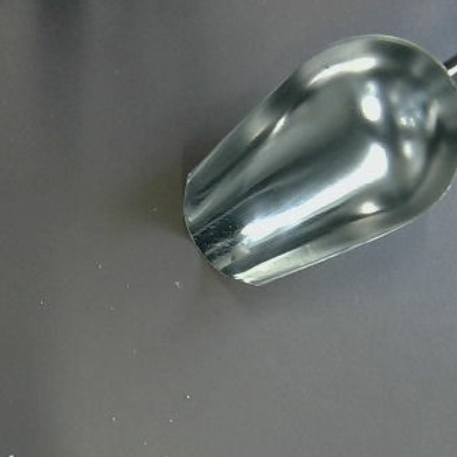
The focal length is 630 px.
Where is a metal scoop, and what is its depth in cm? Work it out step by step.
Location: (334, 152)
Opposite edges: (341, 41), (454, 173)
Size in the image = √((454 − 341)² + (173 − 41)²) = 174 px
Real size ≈ 8.8 cm
Depth = focal length × real size / size in the image = 630 × 8.8 / 174 = 31.9 cm
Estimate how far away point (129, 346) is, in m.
0.349
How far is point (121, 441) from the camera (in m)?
0.349
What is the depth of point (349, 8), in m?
0.353
